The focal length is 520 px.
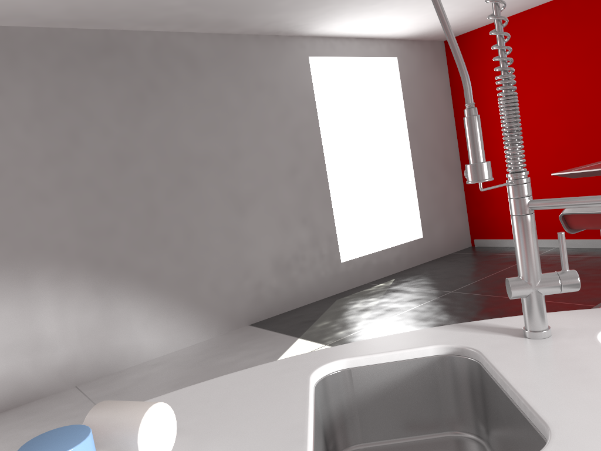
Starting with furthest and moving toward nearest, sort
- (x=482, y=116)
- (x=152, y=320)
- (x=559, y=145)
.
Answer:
(x=482, y=116)
(x=559, y=145)
(x=152, y=320)

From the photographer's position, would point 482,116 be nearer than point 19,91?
No

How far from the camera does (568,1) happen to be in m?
5.24

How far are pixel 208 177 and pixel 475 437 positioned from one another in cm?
376

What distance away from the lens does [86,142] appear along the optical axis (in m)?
3.90

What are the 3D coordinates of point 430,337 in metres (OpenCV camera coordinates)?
(0.27, 0.23, 1.07)

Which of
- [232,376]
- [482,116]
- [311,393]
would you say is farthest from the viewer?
[482,116]

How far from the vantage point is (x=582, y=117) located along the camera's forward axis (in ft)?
17.5

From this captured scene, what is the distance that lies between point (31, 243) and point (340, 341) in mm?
2314

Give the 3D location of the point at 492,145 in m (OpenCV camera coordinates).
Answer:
(2.29, -0.95, 6.20)

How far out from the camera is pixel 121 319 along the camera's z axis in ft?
13.2

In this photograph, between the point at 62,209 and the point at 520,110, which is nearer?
the point at 62,209

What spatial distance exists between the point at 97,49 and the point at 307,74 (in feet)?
6.64

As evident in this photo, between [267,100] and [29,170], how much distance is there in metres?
2.15

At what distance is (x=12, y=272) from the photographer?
3590mm

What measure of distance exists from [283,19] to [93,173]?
2059mm

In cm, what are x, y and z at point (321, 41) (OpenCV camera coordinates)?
(21, -187, 528)

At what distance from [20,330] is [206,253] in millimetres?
1509

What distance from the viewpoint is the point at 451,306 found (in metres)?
4.26

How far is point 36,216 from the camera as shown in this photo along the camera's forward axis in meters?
3.69

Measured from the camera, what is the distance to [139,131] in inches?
163

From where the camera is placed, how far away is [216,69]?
457 cm
